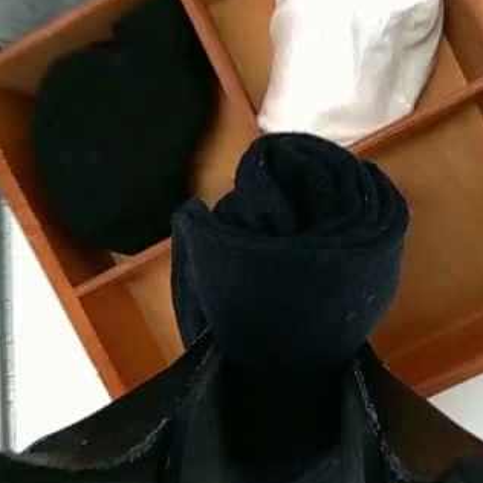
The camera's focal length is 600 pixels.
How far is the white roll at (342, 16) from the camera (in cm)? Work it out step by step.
Physical size ≈ 6.0 cm
Edge pixels: (274, 9), (441, 28)
Apparent size = √((441 − 274)² + (28 − 9)²) = 168 px
Distance = focal length × physical size ÷ apparent size = 600 × 6.0 ÷ 168 = 21.4 cm
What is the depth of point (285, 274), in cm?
10.7
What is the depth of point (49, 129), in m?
0.211
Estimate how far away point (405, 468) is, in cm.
6.5
